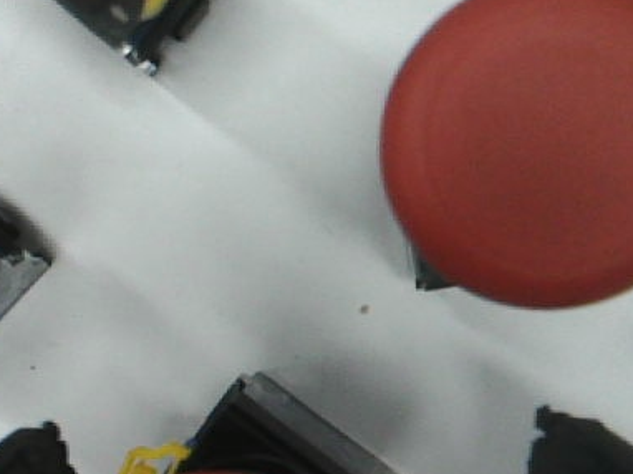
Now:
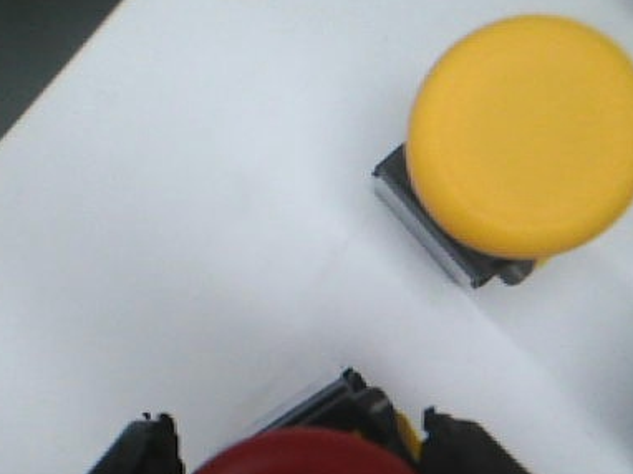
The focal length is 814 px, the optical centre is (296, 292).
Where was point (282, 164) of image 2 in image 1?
out of view
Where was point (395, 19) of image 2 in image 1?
out of view
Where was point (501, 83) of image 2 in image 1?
out of view
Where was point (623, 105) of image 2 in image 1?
out of view
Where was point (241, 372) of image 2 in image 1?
out of view
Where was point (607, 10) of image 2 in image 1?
out of view
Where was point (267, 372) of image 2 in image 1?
out of view
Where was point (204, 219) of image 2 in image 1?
out of view
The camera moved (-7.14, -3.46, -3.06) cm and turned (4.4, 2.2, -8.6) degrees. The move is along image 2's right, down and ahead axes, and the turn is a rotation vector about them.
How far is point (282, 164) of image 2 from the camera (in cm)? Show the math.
Match in image 1: out of view, so can't triangulate
Estimated depth ≈ 20.8 cm
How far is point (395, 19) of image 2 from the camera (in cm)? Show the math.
Match in image 1: out of view, so can't triangulate
Estimated depth ≈ 20.8 cm
